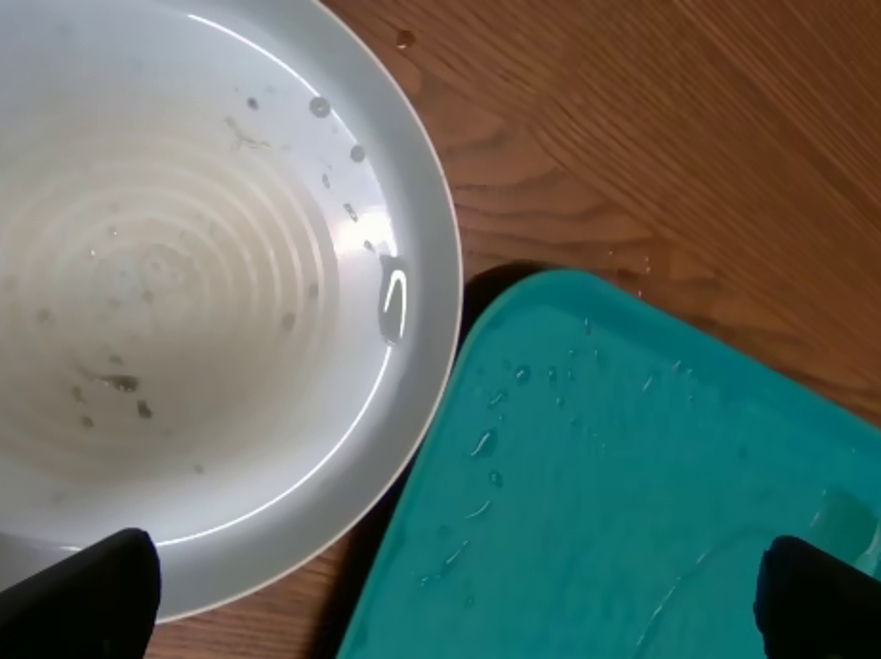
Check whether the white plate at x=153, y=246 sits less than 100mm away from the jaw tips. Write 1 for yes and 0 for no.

0

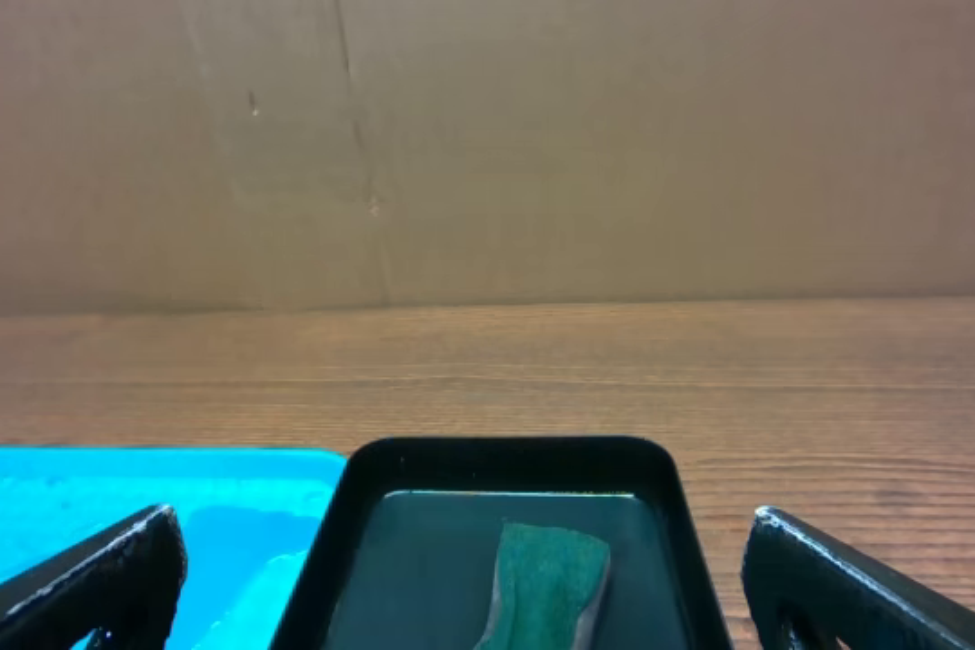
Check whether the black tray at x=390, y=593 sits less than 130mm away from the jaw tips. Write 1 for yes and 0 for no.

0

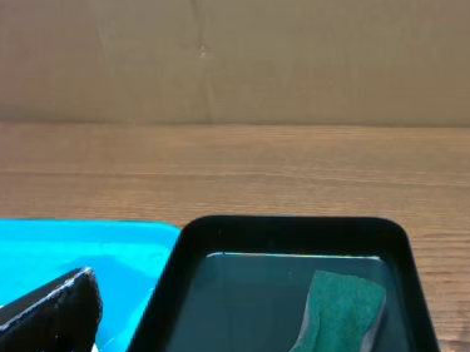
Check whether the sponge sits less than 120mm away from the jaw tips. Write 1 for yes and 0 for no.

0

